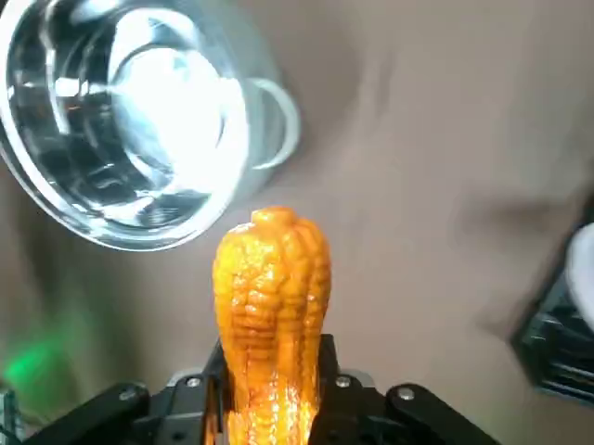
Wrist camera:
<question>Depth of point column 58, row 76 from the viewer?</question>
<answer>34.5cm</answer>
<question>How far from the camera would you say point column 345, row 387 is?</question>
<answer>10.5cm</answer>
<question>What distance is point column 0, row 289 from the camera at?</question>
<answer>58.8cm</answer>
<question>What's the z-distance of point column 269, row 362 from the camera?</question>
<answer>11.6cm</answer>
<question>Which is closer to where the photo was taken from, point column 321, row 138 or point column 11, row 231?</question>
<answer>Point column 321, row 138</answer>
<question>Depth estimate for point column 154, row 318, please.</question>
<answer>54.6cm</answer>
